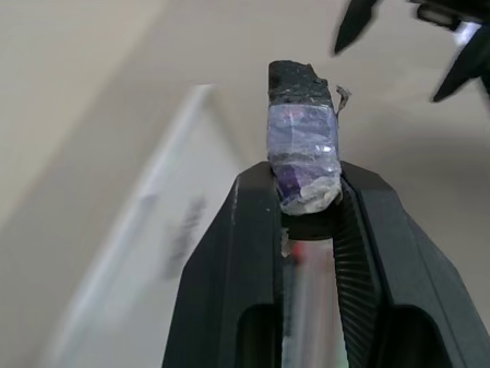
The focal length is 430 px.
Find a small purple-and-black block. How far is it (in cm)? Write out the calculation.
Position in the image: (302, 142)
Edges: (266, 140), (337, 135)
Apparent size = √((337 − 266)² + (140 − 135)²) = 71 px
Physical size ≈ 1.6 cm
Distance = focal length × physical size / apparent size = 430 × 1.6 / 71 = 9.7 cm
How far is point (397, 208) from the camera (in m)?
0.075
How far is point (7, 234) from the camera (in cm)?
31.0
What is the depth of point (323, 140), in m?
0.093
